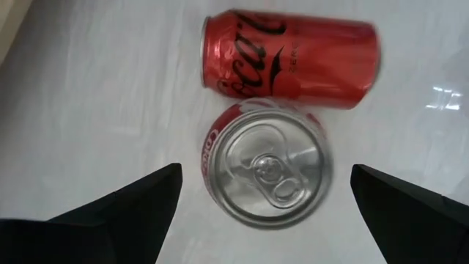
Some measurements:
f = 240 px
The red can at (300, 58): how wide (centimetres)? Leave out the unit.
5.5

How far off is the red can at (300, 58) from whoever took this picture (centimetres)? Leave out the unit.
15.1

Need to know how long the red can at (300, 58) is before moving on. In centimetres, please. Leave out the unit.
11.6

